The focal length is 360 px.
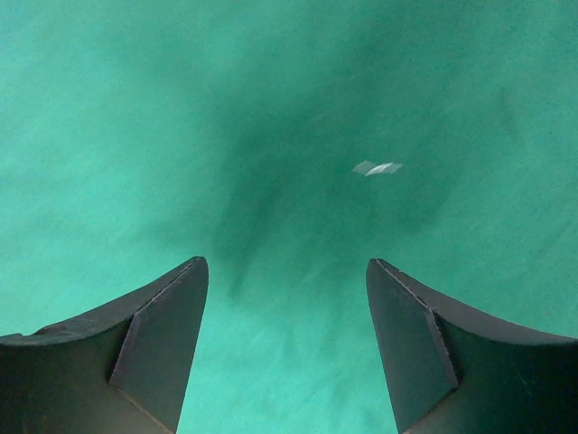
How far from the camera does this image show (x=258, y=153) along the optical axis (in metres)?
0.151

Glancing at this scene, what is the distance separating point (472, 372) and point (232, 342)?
0.144m

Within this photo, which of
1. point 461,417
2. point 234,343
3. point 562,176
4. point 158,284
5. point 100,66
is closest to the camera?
point 461,417

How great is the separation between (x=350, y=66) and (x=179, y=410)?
0.138 meters

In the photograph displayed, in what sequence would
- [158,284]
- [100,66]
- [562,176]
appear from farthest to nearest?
1. [562,176]
2. [100,66]
3. [158,284]

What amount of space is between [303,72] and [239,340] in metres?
0.134

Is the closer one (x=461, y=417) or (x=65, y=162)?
(x=461, y=417)

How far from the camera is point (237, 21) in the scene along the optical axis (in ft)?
0.434

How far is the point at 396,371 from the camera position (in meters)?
0.108

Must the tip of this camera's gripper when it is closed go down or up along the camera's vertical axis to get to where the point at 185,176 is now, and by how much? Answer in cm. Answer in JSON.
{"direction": "up", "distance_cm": 3.6}

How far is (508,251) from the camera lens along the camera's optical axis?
6.72 inches

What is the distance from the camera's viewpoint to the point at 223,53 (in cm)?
13.6

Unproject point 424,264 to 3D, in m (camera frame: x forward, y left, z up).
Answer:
(0.172, -0.067, -0.024)

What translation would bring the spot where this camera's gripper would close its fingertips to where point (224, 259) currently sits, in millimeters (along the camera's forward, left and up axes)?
(19, 27, -2)

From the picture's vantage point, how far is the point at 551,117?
147 millimetres

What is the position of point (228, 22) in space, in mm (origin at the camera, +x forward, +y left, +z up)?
(132, 22, 73)

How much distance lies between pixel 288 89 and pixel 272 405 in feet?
0.563

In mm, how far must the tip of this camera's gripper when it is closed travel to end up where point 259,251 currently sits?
21

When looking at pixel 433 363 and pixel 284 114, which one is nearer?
pixel 433 363

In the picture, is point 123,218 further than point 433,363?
Yes

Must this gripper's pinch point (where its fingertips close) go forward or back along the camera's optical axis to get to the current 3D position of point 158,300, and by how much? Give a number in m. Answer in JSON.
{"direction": "back", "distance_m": 0.052}

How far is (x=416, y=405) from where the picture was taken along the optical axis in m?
0.090

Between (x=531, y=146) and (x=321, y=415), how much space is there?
0.587 feet

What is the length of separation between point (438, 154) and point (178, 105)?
0.364 ft

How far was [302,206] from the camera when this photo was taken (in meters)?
0.160

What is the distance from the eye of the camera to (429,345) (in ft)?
0.266

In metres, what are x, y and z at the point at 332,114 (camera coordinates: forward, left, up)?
(0.145, -0.019, 0.041)
